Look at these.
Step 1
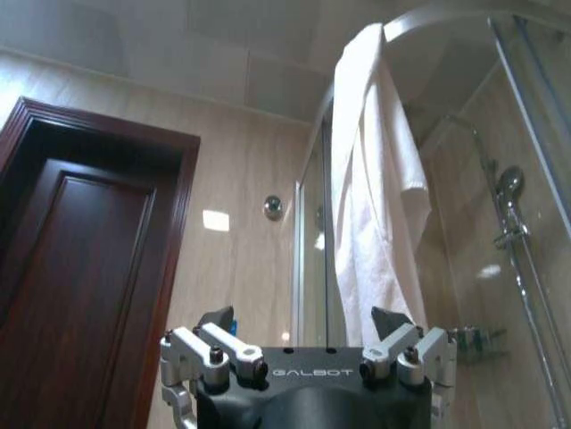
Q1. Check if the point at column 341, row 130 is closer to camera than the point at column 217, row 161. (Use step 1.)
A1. Yes

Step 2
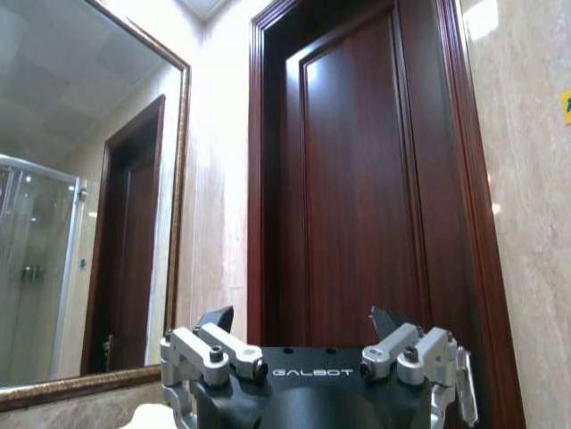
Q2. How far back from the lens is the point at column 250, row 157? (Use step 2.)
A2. About 1150 mm

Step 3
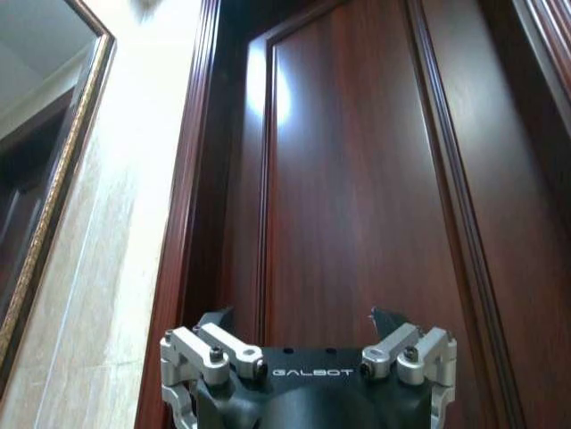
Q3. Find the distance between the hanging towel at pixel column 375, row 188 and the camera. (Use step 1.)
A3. About 649 mm

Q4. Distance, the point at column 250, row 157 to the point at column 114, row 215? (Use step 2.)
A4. About 922 mm

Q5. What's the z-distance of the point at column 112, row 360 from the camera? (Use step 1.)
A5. About 1066 mm

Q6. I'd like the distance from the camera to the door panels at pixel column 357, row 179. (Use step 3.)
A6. About 615 mm

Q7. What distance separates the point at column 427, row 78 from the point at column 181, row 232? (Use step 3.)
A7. About 584 mm

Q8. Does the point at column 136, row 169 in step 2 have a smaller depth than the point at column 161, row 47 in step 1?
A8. No

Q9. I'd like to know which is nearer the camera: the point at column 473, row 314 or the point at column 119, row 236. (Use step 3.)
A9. The point at column 473, row 314

